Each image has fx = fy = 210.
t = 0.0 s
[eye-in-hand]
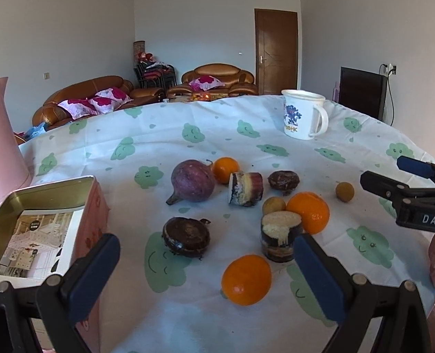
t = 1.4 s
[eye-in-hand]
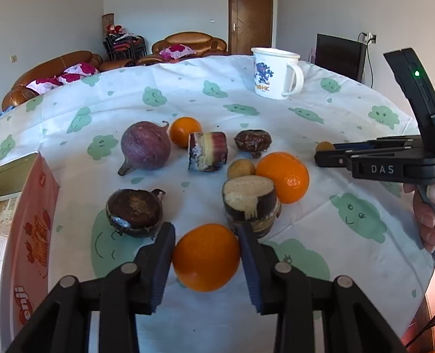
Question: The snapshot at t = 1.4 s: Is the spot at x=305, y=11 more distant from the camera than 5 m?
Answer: nope

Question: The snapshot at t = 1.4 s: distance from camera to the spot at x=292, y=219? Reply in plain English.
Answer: 0.16 m or so.

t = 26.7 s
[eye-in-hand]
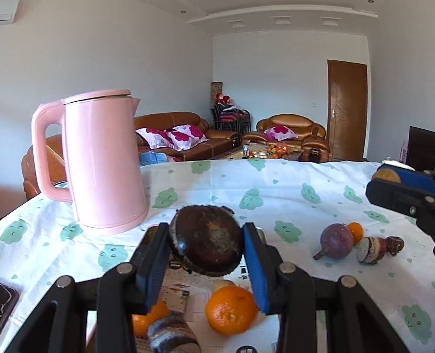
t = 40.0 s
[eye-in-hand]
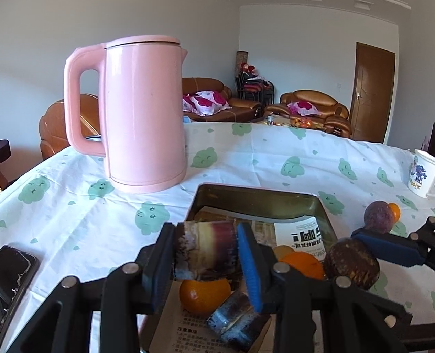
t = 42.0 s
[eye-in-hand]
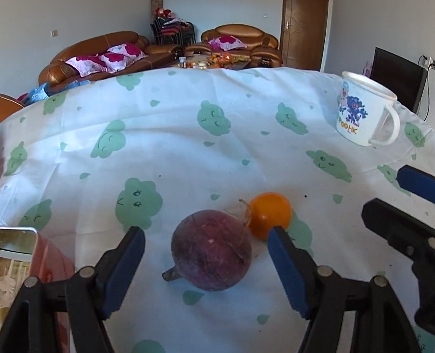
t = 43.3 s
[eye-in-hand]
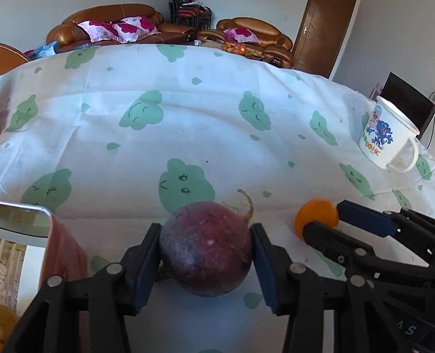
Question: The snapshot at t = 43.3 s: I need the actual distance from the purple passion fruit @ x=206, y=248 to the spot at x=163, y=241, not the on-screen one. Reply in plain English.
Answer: They're about 0.02 m apart.

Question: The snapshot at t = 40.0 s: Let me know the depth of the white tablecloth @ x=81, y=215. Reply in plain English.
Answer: Depth: 0.24 m.

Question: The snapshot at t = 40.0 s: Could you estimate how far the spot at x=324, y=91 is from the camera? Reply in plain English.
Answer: Roughly 3.59 m from the viewpoint.

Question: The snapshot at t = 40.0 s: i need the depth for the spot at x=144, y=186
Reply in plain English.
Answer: About 0.30 m.

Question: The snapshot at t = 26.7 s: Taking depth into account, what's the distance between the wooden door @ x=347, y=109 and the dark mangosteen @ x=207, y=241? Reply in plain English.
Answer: Around 4.58 m, point to point.

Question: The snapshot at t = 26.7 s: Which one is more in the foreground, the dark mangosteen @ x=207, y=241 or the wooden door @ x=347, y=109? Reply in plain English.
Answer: I'd say the dark mangosteen.

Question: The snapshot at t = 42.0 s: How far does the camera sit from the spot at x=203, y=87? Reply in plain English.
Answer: Close to 0.30 m.

